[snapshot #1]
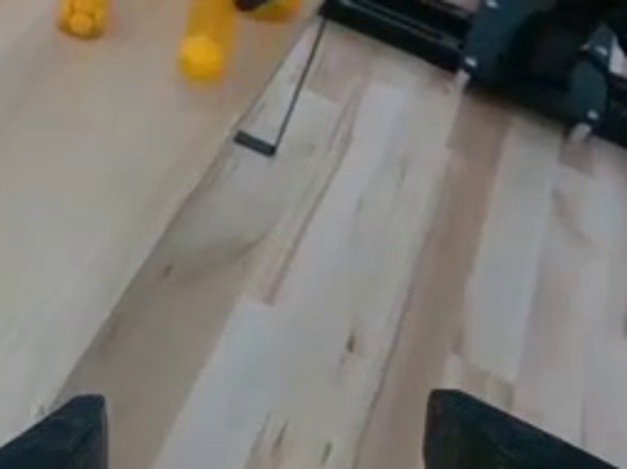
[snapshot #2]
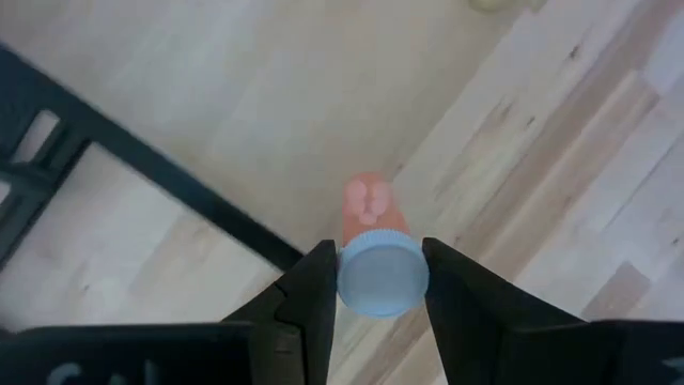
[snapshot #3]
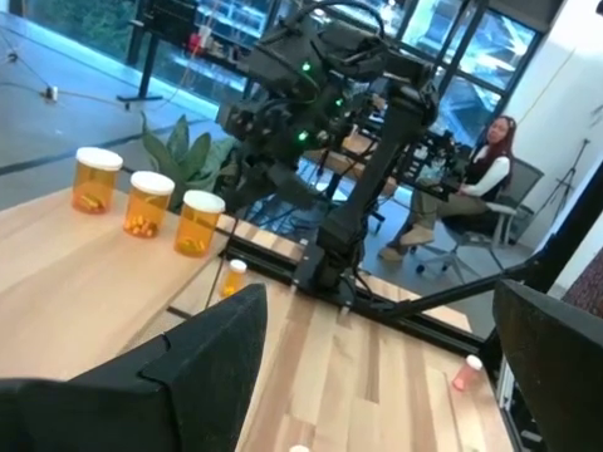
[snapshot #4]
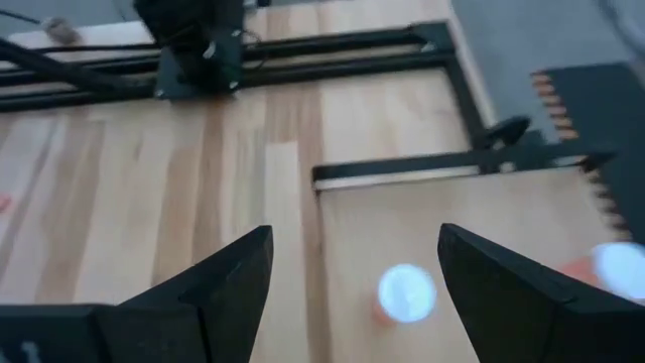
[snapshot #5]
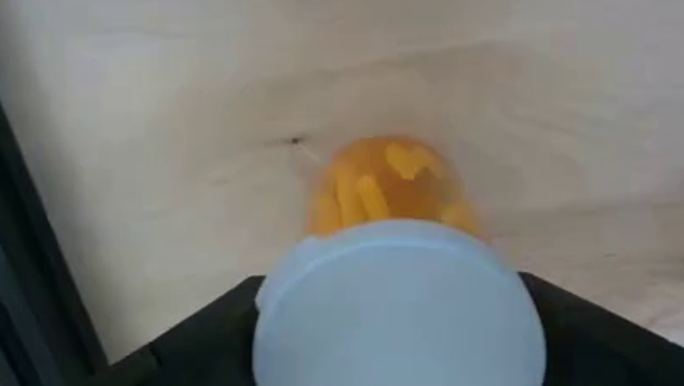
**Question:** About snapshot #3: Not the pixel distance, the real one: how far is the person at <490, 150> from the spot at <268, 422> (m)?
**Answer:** 3.269m

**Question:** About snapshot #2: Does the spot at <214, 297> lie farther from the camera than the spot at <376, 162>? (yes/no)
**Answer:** Yes

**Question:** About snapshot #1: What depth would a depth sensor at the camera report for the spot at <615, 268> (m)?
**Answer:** 0.623m

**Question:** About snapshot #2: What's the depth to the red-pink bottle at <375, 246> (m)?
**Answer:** 0.092m

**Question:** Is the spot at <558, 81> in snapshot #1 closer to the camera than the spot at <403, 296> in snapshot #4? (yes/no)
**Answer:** No

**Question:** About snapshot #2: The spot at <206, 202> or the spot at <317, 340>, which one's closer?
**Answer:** The spot at <317, 340>

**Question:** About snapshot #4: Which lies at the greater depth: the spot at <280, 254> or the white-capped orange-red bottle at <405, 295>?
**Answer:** The spot at <280, 254>

